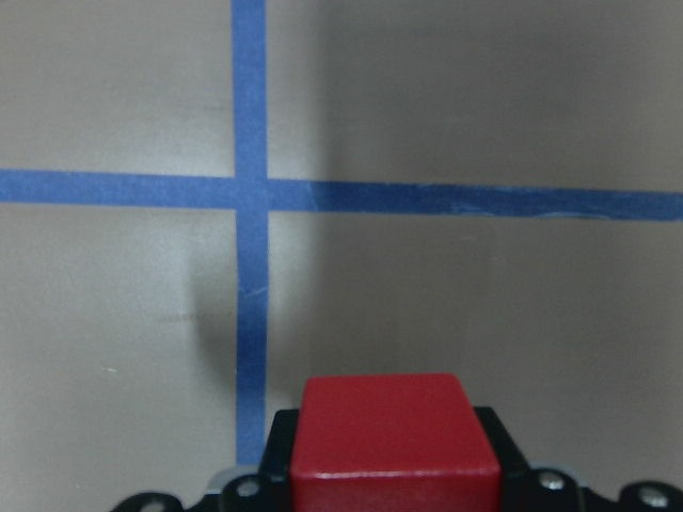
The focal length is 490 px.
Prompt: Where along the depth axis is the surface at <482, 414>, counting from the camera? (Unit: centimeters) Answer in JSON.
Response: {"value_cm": 14.9}

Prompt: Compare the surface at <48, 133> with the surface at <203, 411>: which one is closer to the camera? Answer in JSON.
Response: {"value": "surface at <48, 133>"}

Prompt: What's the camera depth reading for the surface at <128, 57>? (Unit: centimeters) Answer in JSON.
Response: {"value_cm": 15.7}

